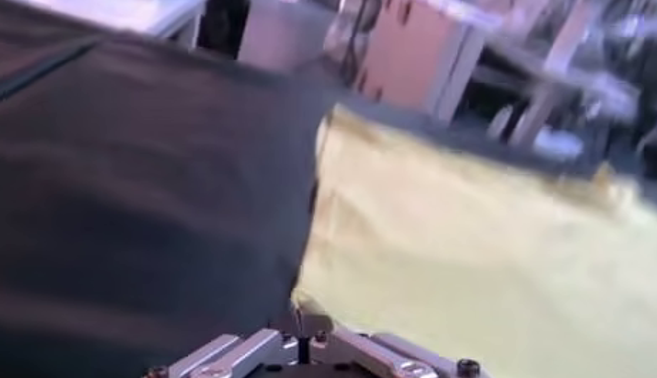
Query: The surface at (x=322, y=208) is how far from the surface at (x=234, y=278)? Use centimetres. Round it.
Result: roughly 13 cm
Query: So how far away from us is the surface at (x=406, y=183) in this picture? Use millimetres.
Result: roughly 527 mm
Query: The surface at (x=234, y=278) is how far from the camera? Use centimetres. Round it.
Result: roughly 32 cm
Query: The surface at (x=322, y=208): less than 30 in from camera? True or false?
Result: true
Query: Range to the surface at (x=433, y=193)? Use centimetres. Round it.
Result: roughly 53 cm
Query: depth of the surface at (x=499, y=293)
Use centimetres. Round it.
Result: roughly 40 cm
